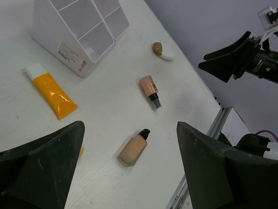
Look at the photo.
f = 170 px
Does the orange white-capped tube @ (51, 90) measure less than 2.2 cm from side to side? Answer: No.
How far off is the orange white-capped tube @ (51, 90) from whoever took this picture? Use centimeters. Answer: It's about 33 cm away.
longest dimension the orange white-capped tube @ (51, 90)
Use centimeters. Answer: About 12 cm, I think.
